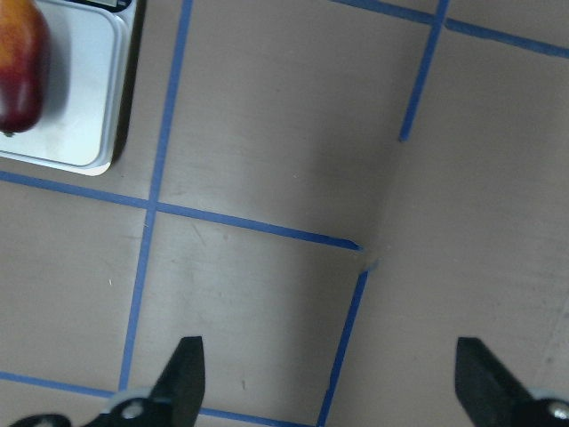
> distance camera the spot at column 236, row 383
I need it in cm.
48.9
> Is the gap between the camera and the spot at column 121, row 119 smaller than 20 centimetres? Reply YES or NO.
NO.
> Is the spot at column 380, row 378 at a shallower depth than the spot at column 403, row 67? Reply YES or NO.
NO.
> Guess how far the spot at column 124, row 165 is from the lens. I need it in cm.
42.6
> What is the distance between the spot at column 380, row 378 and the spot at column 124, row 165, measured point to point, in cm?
37.5
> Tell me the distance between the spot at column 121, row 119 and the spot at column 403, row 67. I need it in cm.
28.5
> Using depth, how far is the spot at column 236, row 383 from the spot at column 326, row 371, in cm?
10.7
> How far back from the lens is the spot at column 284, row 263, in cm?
45.6
